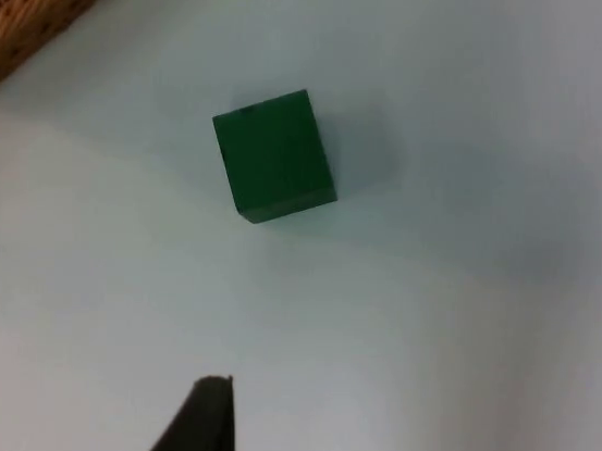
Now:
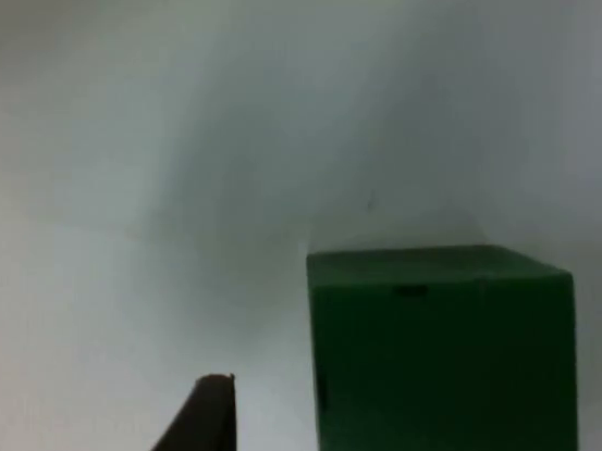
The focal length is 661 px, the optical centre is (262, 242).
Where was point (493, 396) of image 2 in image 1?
[293, 140]
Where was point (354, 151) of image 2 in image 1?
[249, 94]
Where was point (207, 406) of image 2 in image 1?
on the gripper
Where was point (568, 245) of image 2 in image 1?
[353, 111]
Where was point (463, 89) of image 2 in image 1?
[290, 57]
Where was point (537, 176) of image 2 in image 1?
[332, 85]
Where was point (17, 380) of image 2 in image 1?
[118, 231]
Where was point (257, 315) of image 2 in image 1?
[221, 176]
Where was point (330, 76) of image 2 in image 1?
[232, 65]
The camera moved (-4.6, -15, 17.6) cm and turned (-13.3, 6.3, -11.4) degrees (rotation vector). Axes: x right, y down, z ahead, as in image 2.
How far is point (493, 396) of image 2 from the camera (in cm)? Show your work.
In image 1: (293, 140)
Lens distortion: small
Corrected for the turn = (293, 140) rotated by (13.3, -6.3, 11.4) degrees = (257, -23)
Shift in y = -23 - 396 = -419 px
Pixels from centre = -23 - 242 = -265 px
Depth = (focal length · move down - pixels from centre · move ahead) / shift = (661 · (-15) - (-265) · 17.6) / (-419) = (-9915 - (-4664)) / (-419) = -5251 / (-419) = 12.5 cm
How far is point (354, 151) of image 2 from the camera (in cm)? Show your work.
In image 1: (249, 94)
Lens distortion: small
Corrected for the turn = (249, 94) rotated by (13.3, -6.3, 11.4) degrees = (220, -87)
Shift in y = -87 - 151 = -238 px
Pixels from centre = -87 - 242 = -329 px
Depth = (focal length · move down - pixels from centre · move ahead) / shift = (661 · (-15) - (-329) · 17.6) / (-238) = (-9915 - (-5790.4)) / (-238) = -4124.6 / (-238) = 17.3 cm
